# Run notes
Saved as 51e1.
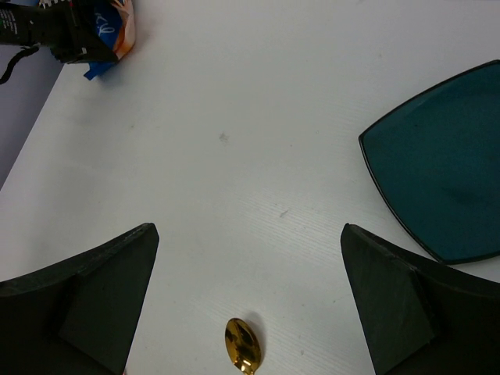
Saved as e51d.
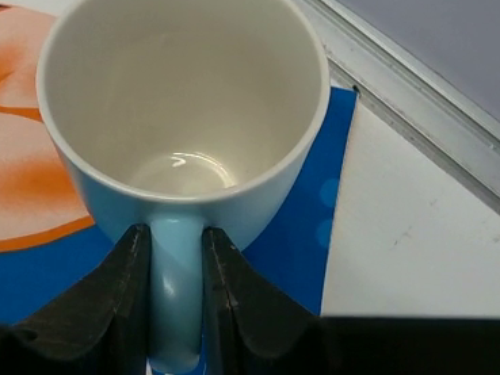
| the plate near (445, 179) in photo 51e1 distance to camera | 32 cm |
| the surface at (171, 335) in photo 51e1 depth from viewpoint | 41 cm |
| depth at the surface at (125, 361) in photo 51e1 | 11 cm |
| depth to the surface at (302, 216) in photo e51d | 26 cm |
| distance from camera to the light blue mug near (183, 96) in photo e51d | 19 cm |
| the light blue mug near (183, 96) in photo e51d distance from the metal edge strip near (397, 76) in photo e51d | 15 cm |
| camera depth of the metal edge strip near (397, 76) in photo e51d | 30 cm |
